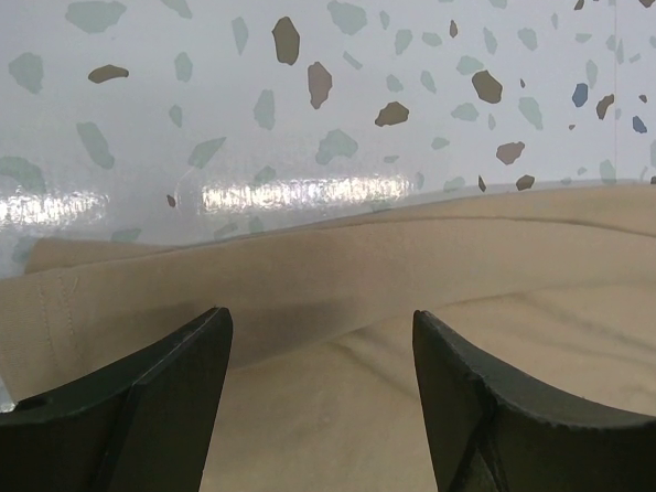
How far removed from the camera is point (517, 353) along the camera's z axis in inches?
9.75

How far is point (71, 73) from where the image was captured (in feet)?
0.545

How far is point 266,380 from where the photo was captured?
198mm

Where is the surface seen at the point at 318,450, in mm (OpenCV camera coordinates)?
(-5, 100, 210)

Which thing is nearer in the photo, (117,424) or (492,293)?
(117,424)

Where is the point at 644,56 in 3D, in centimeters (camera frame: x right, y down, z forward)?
(20.7, -12.4, 27.1)

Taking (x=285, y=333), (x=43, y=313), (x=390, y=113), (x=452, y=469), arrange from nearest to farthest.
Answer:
(x=452, y=469) → (x=43, y=313) → (x=285, y=333) → (x=390, y=113)

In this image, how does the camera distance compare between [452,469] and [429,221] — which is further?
[429,221]

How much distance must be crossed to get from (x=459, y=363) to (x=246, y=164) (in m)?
0.132

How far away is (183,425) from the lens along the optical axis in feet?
0.339

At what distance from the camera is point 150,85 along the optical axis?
0.175 metres

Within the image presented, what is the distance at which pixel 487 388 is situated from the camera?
0.079 metres

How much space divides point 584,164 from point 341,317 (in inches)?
7.28

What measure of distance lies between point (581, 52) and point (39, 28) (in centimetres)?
27.8

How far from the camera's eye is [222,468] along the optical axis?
194 mm

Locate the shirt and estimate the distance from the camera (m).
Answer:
(315, 289), 0.194 m

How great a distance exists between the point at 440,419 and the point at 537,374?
0.182 metres

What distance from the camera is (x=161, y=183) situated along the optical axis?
17.9cm
